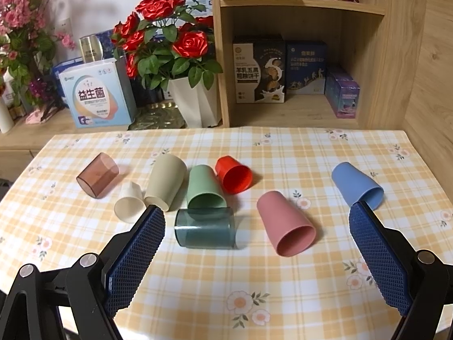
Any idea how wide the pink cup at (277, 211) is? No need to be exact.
roughly 64 millimeters
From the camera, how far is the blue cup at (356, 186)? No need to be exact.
roughly 434 millimeters
